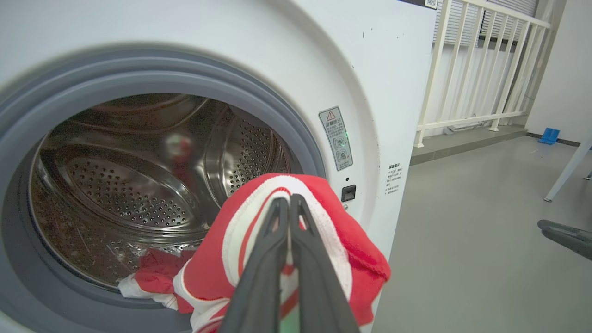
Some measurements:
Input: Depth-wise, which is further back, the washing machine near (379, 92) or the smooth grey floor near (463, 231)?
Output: smooth grey floor
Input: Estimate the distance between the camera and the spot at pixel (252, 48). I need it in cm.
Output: 17.8
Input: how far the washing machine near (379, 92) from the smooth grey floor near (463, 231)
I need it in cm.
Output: 87.2
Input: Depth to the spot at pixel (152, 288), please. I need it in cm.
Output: 27.5
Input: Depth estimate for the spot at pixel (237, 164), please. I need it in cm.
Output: 54.3
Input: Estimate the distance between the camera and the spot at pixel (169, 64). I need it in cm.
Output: 15.6
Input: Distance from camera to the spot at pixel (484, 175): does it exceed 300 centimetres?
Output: Nope.
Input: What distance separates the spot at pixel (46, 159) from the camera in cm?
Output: 34.6
